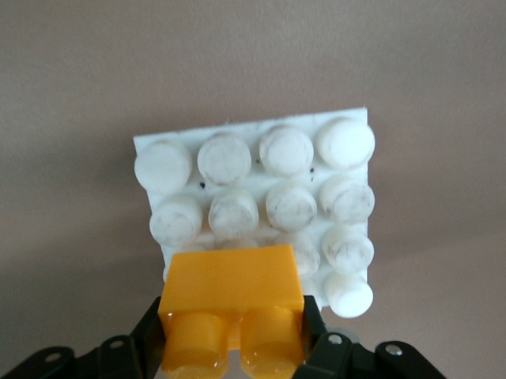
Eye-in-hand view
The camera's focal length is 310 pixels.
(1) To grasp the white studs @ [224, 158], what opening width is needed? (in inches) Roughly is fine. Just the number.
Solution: 1
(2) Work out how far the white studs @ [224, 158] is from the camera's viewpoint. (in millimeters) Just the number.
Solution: 145
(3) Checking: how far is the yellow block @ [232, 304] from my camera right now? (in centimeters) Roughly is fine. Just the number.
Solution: 13
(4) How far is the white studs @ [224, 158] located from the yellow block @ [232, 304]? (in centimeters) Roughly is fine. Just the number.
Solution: 7
